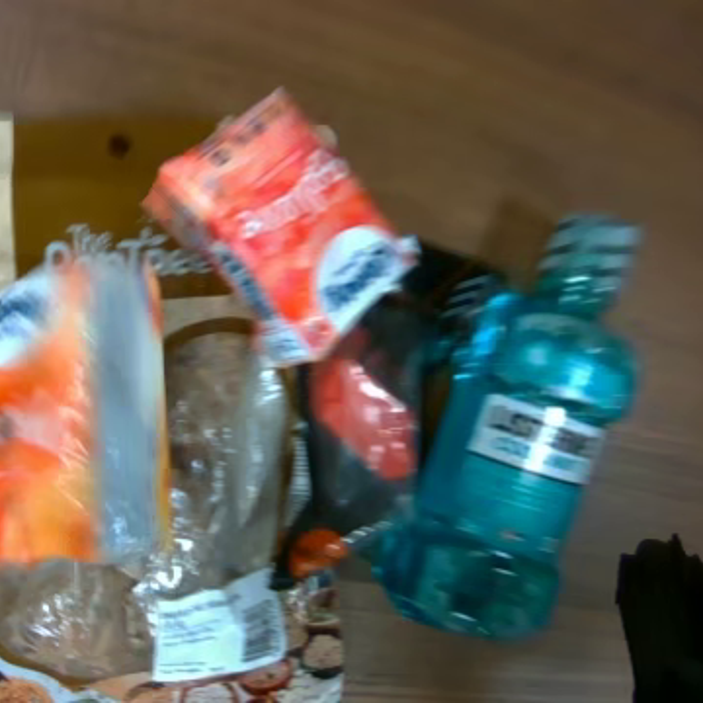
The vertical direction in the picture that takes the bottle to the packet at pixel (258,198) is up.
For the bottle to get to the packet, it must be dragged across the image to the left.
